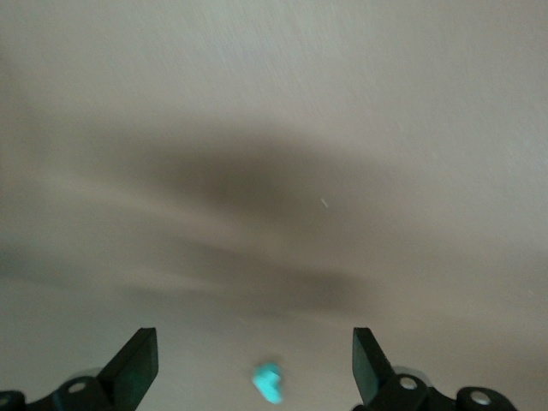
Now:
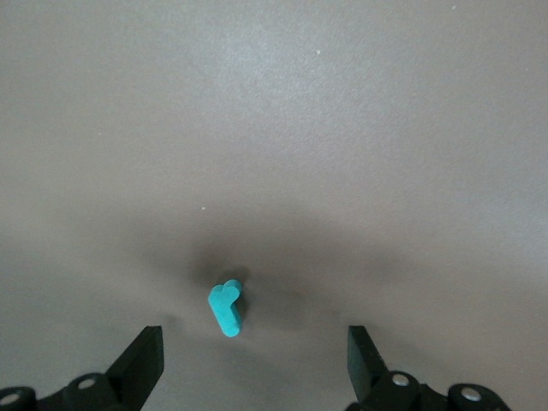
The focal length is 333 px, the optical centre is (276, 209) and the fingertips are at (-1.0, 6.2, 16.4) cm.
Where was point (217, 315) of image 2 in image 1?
[263, 391]
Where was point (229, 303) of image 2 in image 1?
[272, 384]
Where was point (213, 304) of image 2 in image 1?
[261, 386]
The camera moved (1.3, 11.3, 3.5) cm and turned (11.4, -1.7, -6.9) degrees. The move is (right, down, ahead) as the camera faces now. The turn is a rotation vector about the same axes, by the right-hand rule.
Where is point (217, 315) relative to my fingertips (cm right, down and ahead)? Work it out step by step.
Same point in image 1: (263, 391)
Lens distortion: small
Without the rotation = (263, 391) rotated by (-11.4, 1.7, 6.9) degrees = (242, 485)
Disparity in y = 485 - 315 = 170 px
Pixels from centre = 485 - 209 = 276 px
Depth = (focal length * move down - pixels from centre * move ahead) / disparity = (333 * 11.3 - 276 * 3.5) / 170 = (3762.9 - 966) / 170 = 2796.9 / 170 = 16.5 cm
Right of the camera = (x - centre x) * depth / focal length = (217 - 276) * 16.5 / 333 = -2.9 cm
Down from the camera = (y - centre y) * depth / focal length = (315 - 209) * 16.5 / 333 = 5.3 cm
From the fingertips = (right, down, depth) - fingertips = (-2.9, 5.3, 16.5) - (-1.0, 6.2, 16.4) = (-1.9, -0.9, 0.1) cm
Between the fingers? maybe
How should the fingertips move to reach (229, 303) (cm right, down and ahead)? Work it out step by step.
Same point in image 1: (272, 384)
Lens distortion: small
Without the rotation = (272, 384) rotated by (-11.4, 1.7, 6.9) degrees = (254, 478)
Disparity in y = 478 - 303 = 175 px
Pixels from centre = 478 - 209 = 269 px
Depth = (focal length * move down - pixels from centre * move ahead) / disparity = (333 * 11.3 - 269 * 3.5) / 175 = (3762.9 - 941.5) / 175 = 2821.4 / 175 = 16.1 cm
Right of the camera = (x - centre x) * depth / focal length = (229 - 276) * 16.1 / 333 = -2.3 cm
Down from the camera = (y - centre y) * depth / focal length = (303 - 209) * 16.1 / 333 = 4.5 cm
From the fingertips = (right, down, depth) - fingertips = (-2.3, 4.5, 16.1) - (-1.0, 6.2, 16.4) = (-1.3, -1.7, -0.3) cm
Between the fingers? maybe
